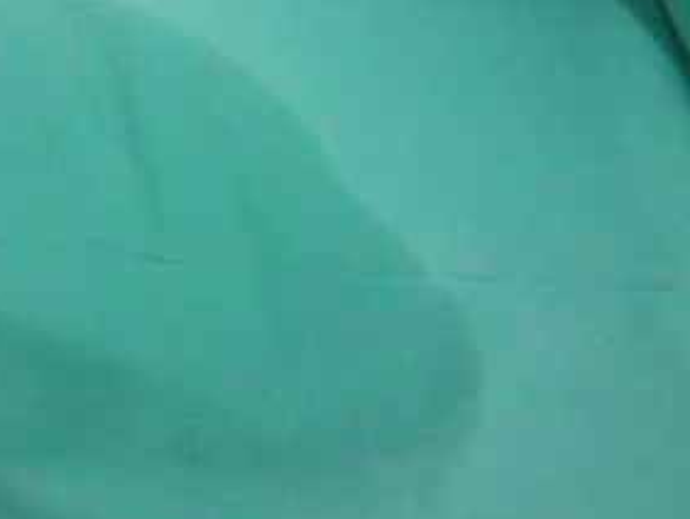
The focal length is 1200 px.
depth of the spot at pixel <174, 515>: 0.303 m
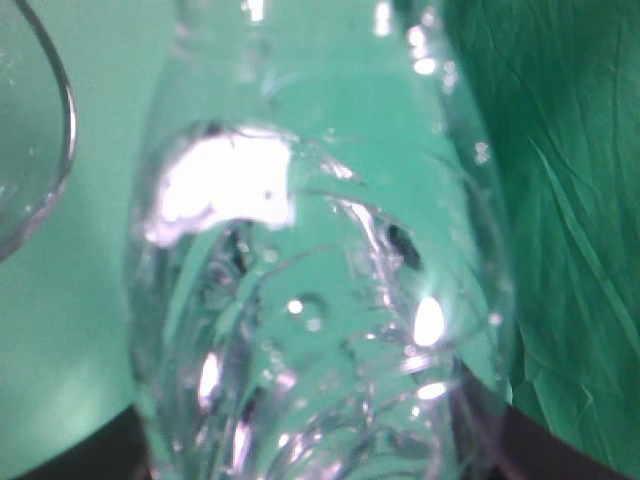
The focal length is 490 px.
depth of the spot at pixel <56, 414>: 0.154 m
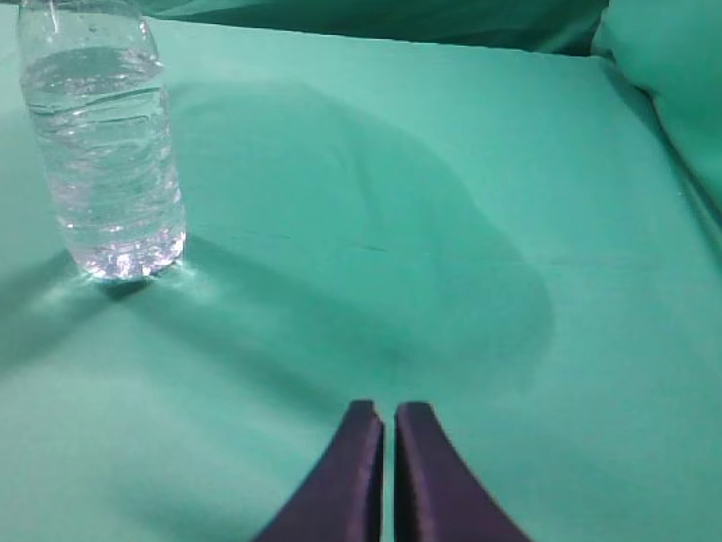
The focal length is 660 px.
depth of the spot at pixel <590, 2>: 0.654 m
